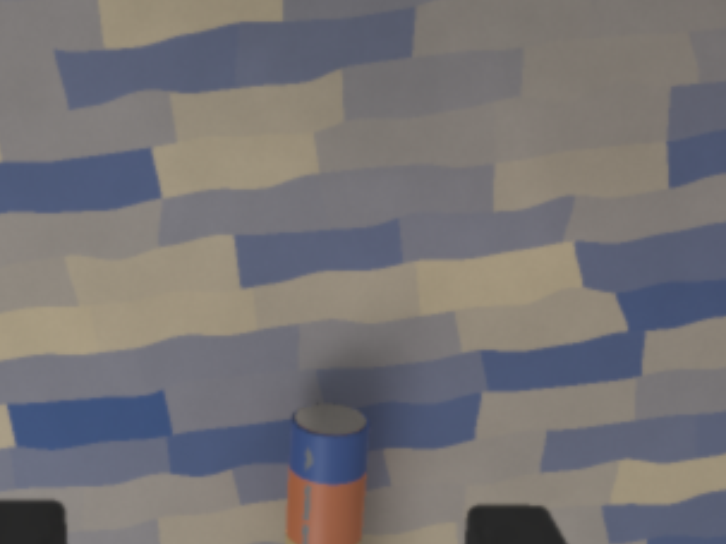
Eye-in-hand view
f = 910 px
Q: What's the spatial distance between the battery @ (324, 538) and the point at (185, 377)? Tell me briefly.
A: Somewhere around 4 cm.
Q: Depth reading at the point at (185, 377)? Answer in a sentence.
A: The depth is 17 cm.
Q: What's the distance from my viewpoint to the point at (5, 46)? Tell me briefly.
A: 15 cm.
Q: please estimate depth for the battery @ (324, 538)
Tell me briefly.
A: Maybe 16 cm.
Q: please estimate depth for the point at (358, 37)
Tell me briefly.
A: Looks like 15 cm.
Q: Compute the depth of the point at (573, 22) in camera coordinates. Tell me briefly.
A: Around 16 cm.
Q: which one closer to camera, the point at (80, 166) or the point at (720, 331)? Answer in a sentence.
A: The point at (80, 166) is nearer.
